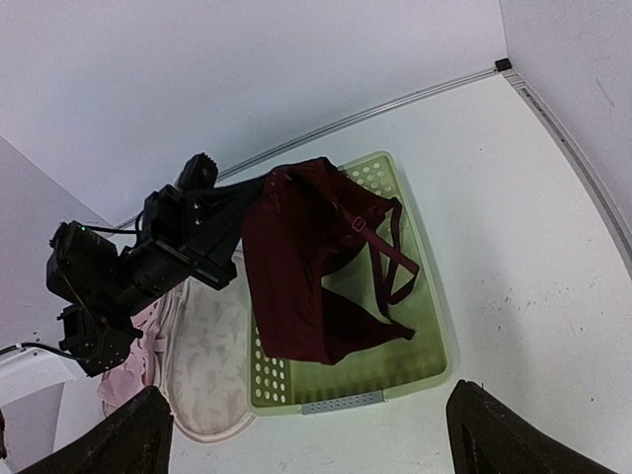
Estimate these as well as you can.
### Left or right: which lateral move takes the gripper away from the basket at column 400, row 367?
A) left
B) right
A) left

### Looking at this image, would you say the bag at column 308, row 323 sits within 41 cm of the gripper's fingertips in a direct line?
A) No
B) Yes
B) Yes

